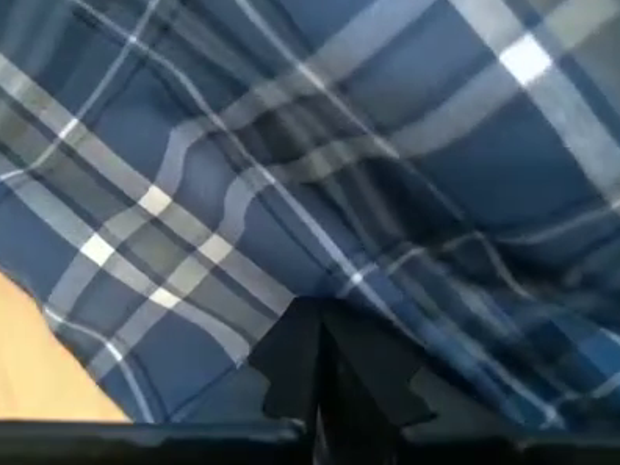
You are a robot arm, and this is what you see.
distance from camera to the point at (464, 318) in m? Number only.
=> 0.099
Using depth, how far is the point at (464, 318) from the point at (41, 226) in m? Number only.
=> 0.094
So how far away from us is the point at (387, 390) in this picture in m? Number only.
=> 0.067
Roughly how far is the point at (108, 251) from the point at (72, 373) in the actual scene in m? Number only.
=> 0.050
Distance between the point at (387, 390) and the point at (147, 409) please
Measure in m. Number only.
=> 0.072
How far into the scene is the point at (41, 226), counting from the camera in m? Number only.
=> 0.113
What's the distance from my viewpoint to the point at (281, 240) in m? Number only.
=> 0.104
